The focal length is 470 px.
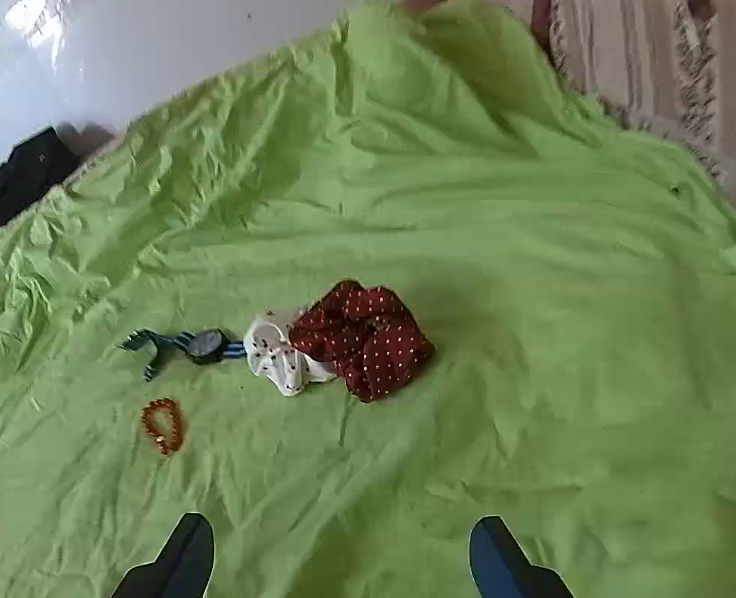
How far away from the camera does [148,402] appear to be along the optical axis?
0.395 metres

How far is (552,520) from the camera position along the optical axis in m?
0.197

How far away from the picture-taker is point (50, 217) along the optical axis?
60.2cm

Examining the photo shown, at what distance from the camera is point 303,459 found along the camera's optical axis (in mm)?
287

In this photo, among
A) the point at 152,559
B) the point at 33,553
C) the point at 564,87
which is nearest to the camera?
the point at 152,559

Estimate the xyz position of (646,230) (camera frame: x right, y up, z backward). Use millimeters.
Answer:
(210, 62, -308)

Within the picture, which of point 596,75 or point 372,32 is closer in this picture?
point 596,75

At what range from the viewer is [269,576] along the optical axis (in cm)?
22.7

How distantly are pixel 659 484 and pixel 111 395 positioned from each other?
0.478 metres

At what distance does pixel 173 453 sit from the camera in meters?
0.336

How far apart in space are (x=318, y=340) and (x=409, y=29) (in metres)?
0.384

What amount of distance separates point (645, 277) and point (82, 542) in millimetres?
476

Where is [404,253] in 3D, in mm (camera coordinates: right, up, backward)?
(32, 41, -412)

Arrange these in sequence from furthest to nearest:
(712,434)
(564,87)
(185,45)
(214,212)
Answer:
(185,45) → (214,212) → (564,87) → (712,434)

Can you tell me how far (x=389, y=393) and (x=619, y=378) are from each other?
14.7 cm

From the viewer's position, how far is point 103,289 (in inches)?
23.44

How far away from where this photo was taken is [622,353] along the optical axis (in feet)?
0.814

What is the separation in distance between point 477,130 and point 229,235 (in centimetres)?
31.4

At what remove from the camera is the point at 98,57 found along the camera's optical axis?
0.699 metres

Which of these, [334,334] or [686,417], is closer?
[686,417]

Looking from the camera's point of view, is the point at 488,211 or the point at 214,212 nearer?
the point at 488,211

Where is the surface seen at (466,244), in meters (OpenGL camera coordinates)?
(0.081, 0.047, -0.381)

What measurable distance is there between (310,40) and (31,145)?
0.596 m
